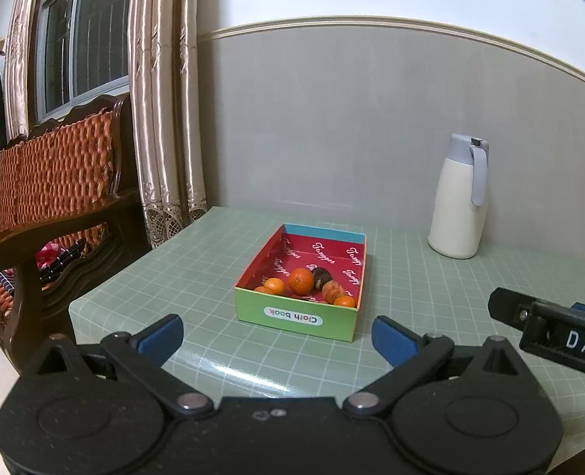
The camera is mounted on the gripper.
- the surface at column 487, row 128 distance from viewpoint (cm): 57.2
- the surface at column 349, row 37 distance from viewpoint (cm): 59.8
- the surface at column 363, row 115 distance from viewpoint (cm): 66.9
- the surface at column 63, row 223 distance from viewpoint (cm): 56.2
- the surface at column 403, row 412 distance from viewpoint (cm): 5.2
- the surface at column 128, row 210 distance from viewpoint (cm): 80.4
